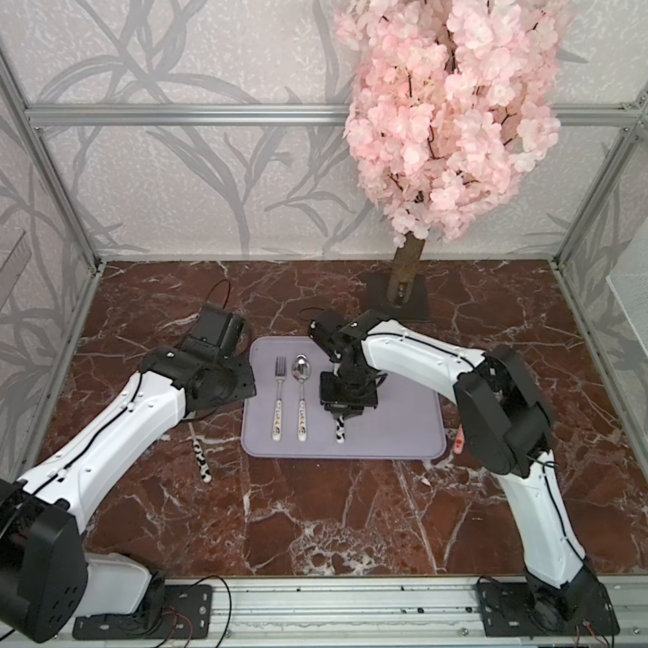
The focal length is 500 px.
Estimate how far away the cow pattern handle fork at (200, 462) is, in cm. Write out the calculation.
Edge pixels: (192, 438), (209, 485)
Physical size ≈ 9.1 cm
Size in pixels = √((209 - 192)² + (485 - 438)²) = 50 px
Depth = focal length · physical size / size in pixels = 500 · 9.1 / 50 = 91.0 cm
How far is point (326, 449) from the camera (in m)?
0.920
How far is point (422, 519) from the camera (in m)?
0.840
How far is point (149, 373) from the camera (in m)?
0.572
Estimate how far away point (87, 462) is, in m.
0.465
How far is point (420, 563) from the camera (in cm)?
80.0
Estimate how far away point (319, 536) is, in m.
0.822
